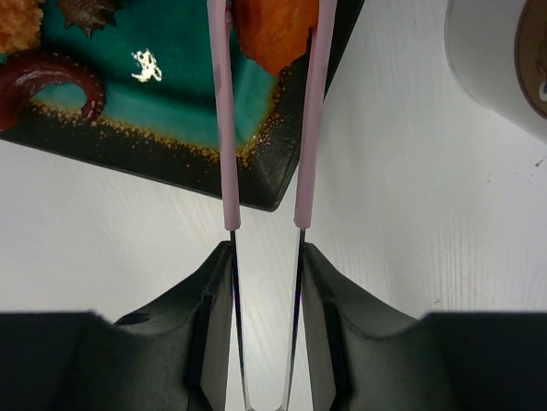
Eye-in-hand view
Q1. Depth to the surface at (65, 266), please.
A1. approximately 26cm

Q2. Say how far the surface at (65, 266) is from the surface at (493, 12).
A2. approximately 29cm

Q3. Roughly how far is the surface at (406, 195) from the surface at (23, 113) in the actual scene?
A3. approximately 22cm

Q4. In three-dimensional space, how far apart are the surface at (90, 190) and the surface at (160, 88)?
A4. approximately 9cm

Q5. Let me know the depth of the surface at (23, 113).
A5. approximately 18cm

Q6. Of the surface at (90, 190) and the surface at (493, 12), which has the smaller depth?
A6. the surface at (493, 12)

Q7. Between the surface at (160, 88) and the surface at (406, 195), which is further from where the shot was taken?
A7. the surface at (406, 195)

